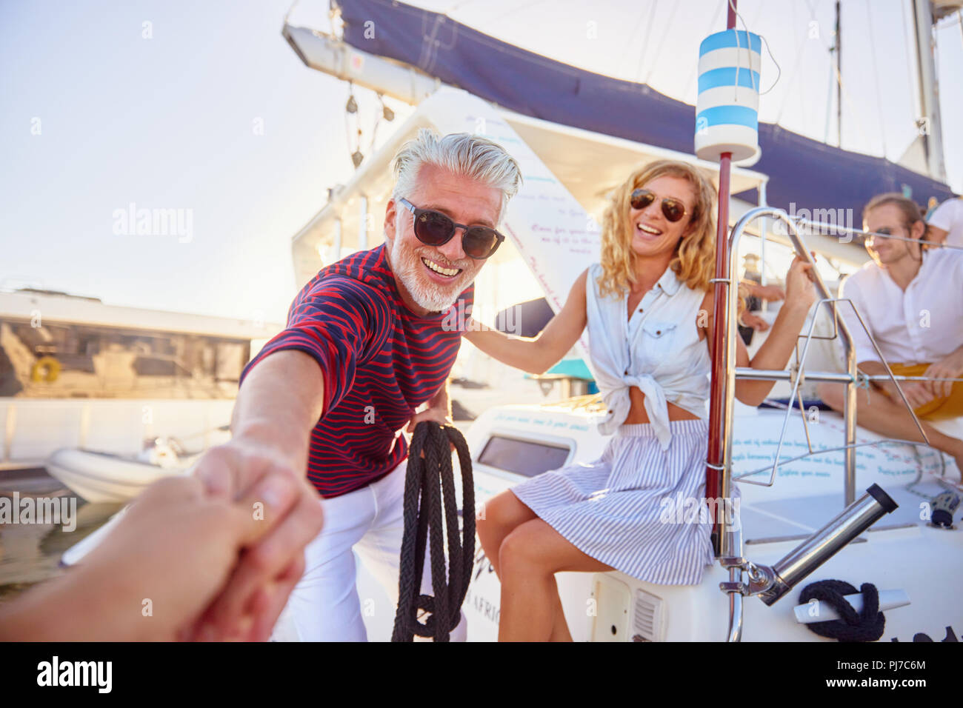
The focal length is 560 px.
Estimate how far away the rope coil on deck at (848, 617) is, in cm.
160.9
